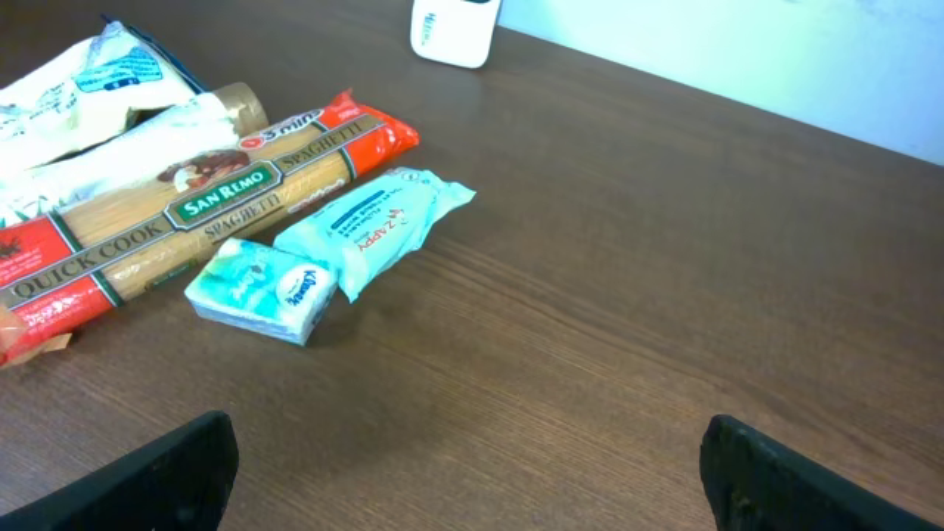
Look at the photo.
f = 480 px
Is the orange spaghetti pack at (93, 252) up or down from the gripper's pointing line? Down.
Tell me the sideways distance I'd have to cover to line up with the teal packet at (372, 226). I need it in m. Left: 0.066 m.
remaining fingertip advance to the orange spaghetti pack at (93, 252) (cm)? About 19.1 cm.
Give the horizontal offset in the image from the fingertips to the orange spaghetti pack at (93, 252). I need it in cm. Left: 22.9 cm.
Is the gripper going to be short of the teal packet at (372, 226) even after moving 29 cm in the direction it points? No.
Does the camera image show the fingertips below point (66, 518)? No.
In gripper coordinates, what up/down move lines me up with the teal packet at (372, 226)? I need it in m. Down: 0.041 m.
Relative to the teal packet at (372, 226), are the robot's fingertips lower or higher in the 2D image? Lower.
